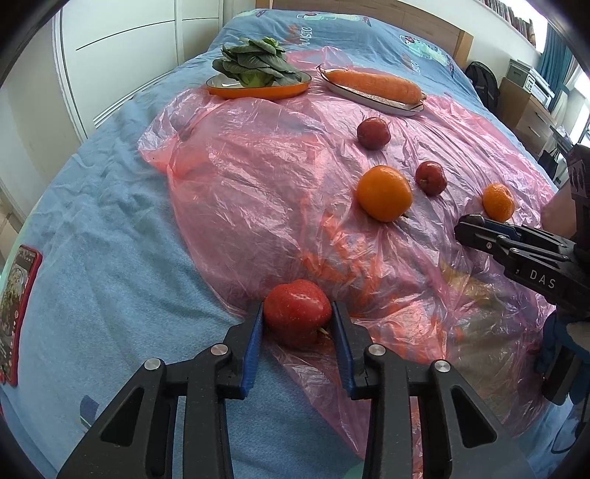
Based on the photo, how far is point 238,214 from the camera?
132 mm

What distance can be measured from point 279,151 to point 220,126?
0.250 feet

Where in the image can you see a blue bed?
(92, 228)

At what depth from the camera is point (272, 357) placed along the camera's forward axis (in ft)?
0.334

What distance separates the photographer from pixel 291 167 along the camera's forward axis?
6.09 inches

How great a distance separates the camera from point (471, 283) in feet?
0.434

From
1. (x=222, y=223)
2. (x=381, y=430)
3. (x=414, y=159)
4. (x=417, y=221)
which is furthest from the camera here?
(x=414, y=159)

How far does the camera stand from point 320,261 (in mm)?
126

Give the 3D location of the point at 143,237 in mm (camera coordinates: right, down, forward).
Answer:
(-106, -8, 132)

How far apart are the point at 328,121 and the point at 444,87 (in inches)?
37.56

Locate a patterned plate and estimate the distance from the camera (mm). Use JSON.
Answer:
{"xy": [375, 103], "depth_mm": 264}

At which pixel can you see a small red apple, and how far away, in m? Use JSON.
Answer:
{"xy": [297, 308], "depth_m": 0.101}

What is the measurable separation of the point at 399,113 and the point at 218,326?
354 millimetres

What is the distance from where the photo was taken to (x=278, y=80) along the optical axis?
269 mm

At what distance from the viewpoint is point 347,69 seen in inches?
14.66

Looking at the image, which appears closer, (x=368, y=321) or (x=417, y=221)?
(x=368, y=321)

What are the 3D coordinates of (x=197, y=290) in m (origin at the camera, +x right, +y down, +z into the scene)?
(-0.054, 0.023, 0.115)

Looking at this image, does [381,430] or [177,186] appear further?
[177,186]

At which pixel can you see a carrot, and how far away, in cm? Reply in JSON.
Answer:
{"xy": [372, 85], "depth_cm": 27.7}

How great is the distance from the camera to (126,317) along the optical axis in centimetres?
10.4

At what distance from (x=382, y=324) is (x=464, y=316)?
68 mm

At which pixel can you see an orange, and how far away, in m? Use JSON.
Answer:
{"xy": [384, 192], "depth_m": 0.140}

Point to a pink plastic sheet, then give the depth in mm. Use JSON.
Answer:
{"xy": [266, 192], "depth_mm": 142}
